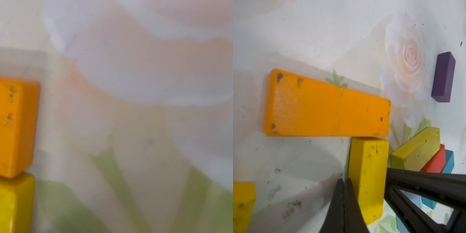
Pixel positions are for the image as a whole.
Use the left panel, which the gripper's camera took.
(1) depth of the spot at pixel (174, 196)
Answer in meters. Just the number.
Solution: 0.085
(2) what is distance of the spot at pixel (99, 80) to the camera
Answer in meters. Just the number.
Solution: 0.082
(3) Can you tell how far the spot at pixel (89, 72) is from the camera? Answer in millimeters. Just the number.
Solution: 82
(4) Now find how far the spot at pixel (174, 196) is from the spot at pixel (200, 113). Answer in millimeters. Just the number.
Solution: 24
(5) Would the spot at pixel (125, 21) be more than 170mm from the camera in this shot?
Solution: Nope
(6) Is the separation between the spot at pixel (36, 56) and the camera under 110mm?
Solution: Yep
